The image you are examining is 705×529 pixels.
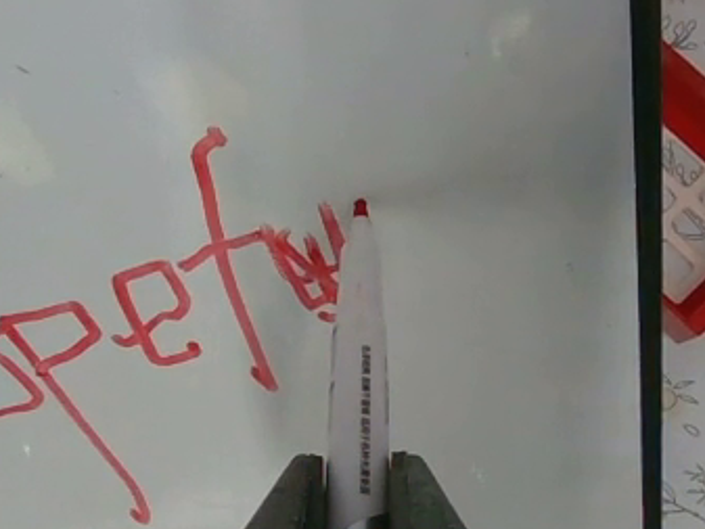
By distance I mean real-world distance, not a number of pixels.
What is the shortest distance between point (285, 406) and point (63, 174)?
83 mm

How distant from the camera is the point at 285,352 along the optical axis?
23.6cm

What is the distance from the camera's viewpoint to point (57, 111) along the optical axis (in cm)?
20.2

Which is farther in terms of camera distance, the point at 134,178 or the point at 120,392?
the point at 120,392

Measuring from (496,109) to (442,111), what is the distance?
0.53 inches

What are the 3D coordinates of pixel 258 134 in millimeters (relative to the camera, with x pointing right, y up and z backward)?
(-21, 29, -209)

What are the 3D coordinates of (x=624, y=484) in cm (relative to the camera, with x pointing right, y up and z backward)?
(8.2, -6.7, -26.8)

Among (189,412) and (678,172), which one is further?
(678,172)

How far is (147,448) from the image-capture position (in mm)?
255

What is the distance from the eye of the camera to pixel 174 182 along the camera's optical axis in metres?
0.214

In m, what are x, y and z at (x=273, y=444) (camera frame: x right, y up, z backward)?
(-0.022, -0.051, -0.251)

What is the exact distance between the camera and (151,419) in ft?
0.820

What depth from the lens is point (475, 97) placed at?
215mm

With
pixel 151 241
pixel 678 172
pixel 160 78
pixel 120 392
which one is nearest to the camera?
pixel 160 78

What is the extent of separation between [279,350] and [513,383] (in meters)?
0.067

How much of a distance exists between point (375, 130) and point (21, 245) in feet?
0.291

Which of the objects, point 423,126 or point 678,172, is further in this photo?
point 678,172

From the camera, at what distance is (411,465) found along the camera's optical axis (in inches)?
5.31

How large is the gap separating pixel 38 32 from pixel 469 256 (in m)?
0.114

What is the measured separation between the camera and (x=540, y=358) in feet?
0.824

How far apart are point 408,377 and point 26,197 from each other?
10.7cm

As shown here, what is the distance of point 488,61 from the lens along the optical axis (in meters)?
0.211

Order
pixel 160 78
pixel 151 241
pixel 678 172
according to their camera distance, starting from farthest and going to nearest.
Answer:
pixel 678 172 > pixel 151 241 > pixel 160 78
